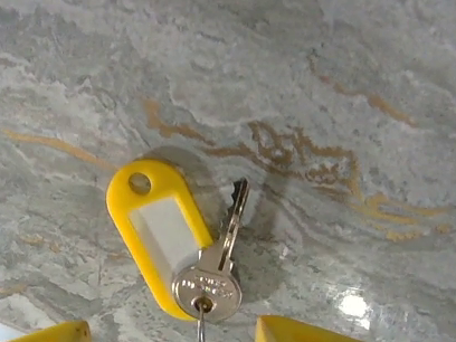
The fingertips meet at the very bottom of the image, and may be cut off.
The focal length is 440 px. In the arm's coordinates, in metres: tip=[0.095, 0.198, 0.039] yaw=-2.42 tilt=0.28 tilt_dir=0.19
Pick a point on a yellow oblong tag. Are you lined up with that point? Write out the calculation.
Yellow oblong tag: pixel (154, 235)
Going straight down, the gripper lands at: (197, 274)
Gap right in the picture ≈ -0.012 m
Gap up in the picture ≈ 0.011 m
Picture right, in the arm's axes = (cos(yaw), sin(yaw)) = (cos(-2.42), sin(-2.42)) = (-0.751, -0.661)
Picture up, in the arm's axes = (-sin(yaw), cos(yaw)) = (0.661, -0.751)
Move = gap right · picture right + gap up · picture up = -0.012 · (-0.751, -0.661) + 0.011 · (0.661, -0.751) = (0.016, 0.000) m
Goal = tip + move = (0.095, 0.198) + (0.016, 0.000) = (0.111, 0.198) m
Distance to move = √(0.016² + 0.000²) = 0.016 m
Lined up (within 0.02 m)? 0.016 < 0.02, so yes
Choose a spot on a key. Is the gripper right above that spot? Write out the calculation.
Key: pixel (215, 268)
Going straight down, the gripper lands at: (197, 274)
Gap right in the picture ≈ 0.005 m
Gap up in the picture ≈ 0.002 m
Picture right, in the arm's axes = (cos(yaw), sin(yaw)) = (cos(-2.42), sin(-2.42)) = (-0.751, -0.661)
Picture up, in the arm's axes = (-sin(yaw), cos(yaw)) = (0.661, -0.751)
Move = gap right · picture right + gap up · picture up = 0.005 · (-0.751, -0.661) + 0.002 · (0.661, -0.751) = (-0.002, -0.005) m
Goal = tip + move = (0.095, 0.198) + (-0.002, -0.005) = (0.093, 0.193) m
Distance to move = √((-0.002)² + (-0.005)²) = 0.005 m
Lined up (within 0.02 m)? 0.005 < 0.02, so yes
